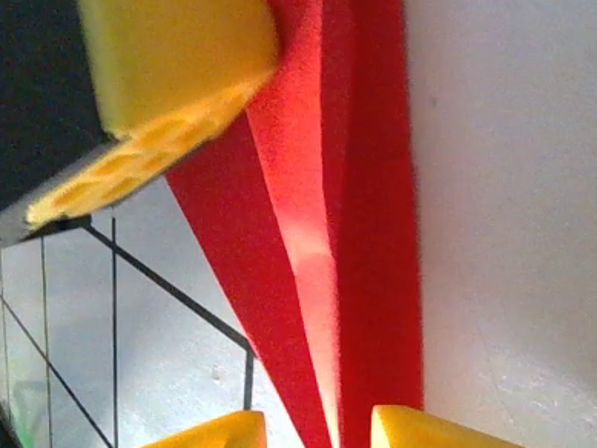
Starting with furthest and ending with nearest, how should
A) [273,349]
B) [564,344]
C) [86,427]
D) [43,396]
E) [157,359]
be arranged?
[43,396] → [86,427] → [157,359] → [273,349] → [564,344]

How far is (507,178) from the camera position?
104 millimetres

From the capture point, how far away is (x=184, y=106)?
109mm

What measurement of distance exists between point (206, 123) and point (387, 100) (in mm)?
39

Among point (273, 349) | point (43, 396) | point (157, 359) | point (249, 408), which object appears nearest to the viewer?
point (273, 349)

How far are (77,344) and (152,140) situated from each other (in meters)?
0.220

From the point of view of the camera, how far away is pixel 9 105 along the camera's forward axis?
0.105 metres

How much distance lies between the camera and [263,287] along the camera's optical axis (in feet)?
0.515

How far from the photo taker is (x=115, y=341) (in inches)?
10.29

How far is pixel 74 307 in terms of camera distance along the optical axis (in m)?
0.300

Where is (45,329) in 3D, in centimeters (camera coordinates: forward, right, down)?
(34.7, -14.5, 6.0)

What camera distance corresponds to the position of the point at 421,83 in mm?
116

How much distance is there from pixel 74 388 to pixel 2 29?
25.2 cm

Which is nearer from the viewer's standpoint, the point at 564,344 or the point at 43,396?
the point at 564,344

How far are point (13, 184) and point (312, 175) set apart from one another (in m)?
0.056

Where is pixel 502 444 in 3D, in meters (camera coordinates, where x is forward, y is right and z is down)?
(0.075, 0.025, 0.027)

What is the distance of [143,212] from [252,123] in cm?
10.1

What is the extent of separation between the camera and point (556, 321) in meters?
0.100

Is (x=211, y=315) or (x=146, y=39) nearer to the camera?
(x=146, y=39)

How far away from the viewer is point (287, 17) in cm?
12.5

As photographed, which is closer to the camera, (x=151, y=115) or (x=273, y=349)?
(x=151, y=115)

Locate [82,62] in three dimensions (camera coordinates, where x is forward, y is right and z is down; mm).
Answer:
(101, -36, -27)

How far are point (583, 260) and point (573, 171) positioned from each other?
0.014 m
